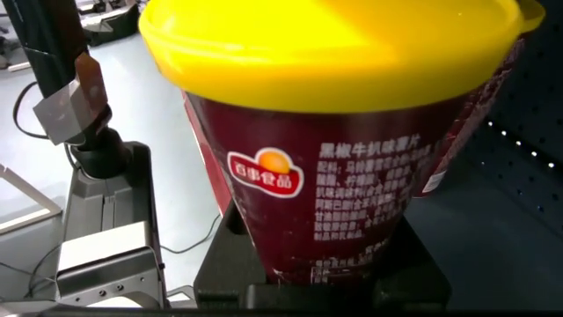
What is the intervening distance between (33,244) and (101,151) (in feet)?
4.08

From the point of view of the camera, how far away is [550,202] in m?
0.28

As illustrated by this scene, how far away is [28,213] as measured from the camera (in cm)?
143.6

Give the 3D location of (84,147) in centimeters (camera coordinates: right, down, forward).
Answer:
(-34.1, -1.9, 50.0)

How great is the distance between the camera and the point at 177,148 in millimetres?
1596

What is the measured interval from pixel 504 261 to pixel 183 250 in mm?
1165

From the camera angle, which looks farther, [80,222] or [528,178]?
[80,222]

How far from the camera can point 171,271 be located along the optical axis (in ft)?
3.85

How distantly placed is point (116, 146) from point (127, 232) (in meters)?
0.16

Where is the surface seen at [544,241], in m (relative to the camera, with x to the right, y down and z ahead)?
(0.259, 0.082, 0.285)

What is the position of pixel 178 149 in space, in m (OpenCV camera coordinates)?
(-0.566, -0.050, 1.590)

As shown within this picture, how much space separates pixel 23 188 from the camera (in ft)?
4.45

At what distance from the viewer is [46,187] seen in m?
1.56

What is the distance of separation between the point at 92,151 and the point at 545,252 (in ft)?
2.11

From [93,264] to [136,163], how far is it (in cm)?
20.5

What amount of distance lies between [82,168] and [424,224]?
0.59 m

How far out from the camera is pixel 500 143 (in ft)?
1.02

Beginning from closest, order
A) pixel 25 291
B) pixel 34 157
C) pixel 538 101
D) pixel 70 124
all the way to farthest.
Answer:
pixel 538 101, pixel 70 124, pixel 25 291, pixel 34 157

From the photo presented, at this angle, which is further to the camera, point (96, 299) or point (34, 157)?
point (34, 157)

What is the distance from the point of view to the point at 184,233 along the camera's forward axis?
1267mm

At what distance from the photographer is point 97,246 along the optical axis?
1.548 ft

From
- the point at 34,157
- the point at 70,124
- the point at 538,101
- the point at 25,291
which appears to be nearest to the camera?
the point at 538,101

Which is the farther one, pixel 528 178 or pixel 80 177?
pixel 80 177
